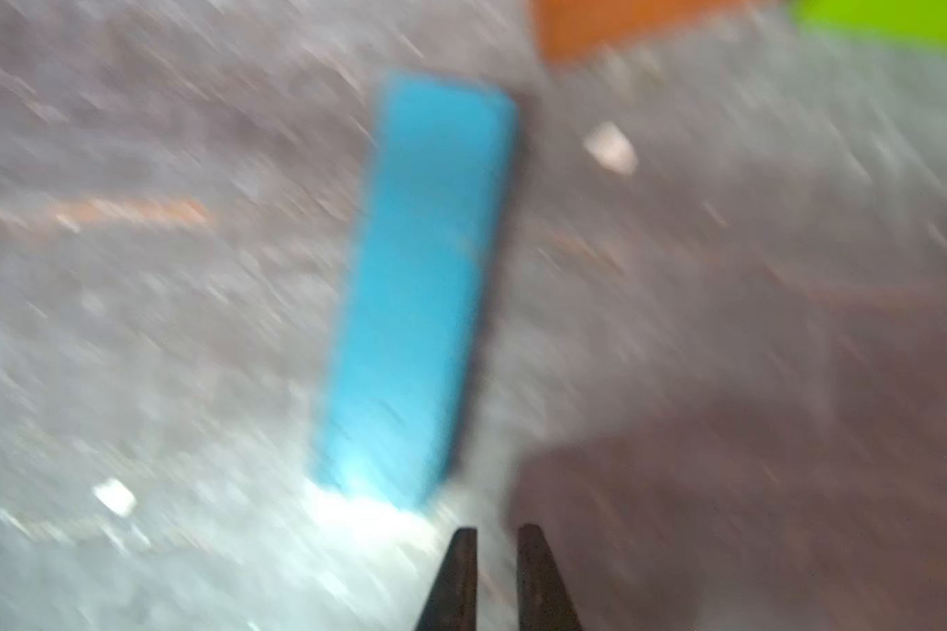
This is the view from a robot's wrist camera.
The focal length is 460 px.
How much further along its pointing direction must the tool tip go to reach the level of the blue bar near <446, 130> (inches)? Around 1.8 in
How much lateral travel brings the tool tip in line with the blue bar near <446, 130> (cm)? Left 1.1 cm
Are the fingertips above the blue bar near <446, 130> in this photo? No
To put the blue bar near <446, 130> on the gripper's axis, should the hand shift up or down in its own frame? Up
